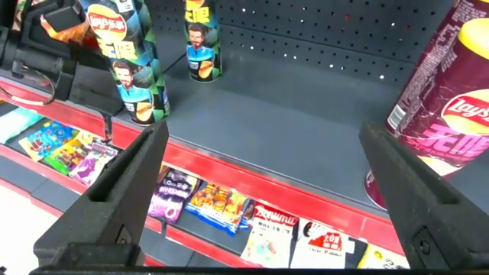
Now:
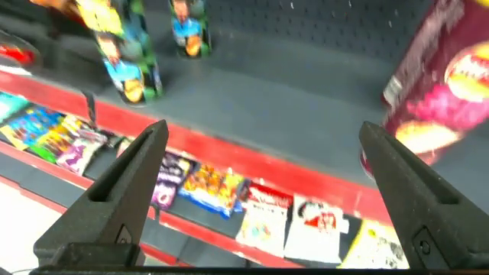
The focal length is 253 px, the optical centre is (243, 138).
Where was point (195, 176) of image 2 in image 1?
[203, 191]
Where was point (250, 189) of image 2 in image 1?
[257, 206]
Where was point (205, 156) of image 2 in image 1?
[211, 175]
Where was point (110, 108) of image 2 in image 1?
[123, 128]
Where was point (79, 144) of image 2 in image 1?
[91, 157]
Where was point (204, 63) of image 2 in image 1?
[214, 85]
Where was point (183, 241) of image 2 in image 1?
[188, 256]
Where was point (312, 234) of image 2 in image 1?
[317, 254]
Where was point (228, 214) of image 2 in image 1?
[233, 230]
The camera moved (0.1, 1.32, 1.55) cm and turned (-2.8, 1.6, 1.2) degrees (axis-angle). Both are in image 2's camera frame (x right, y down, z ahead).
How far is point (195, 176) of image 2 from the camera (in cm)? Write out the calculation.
Match in image 1: (203, 191)
Lens distortion: small
Corrected for the turn = (203, 191) rotated by (2.8, -1.6, -1.2) degrees = (197, 179)
Disparity in y = 179 − 176 = 3 px, too small to triangulate
Estimated depth ≈ 73.6 cm
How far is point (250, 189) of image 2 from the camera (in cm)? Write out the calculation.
Match in image 1: (257, 206)
Lens distortion: small
Corrected for the turn = (257, 206) rotated by (2.8, -1.6, -1.2) degrees = (251, 193)
Disparity in y = 193 − 189 = 4 px, too small to triangulate
Estimated depth ≈ 70.7 cm
